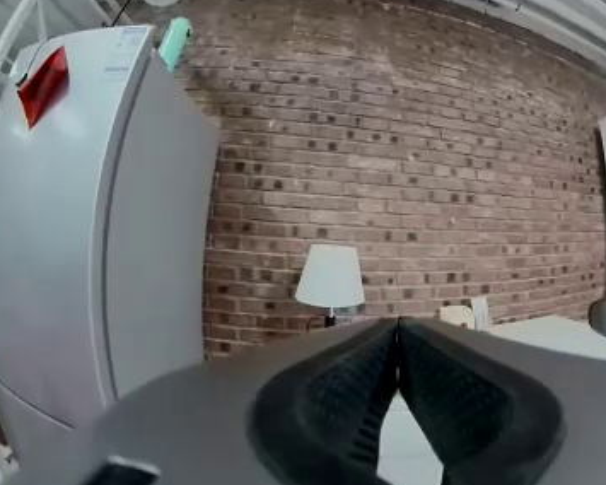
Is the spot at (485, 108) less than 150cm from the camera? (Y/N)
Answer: Y
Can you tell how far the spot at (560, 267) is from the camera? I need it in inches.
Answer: The depth is 34.1in.
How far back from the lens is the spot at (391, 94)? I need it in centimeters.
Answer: About 92.4cm.
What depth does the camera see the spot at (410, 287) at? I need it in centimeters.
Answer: Looks like 94.7cm.
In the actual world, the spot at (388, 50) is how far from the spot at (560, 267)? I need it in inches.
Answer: roughly 55.2in
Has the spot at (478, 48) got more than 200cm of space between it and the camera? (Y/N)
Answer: N
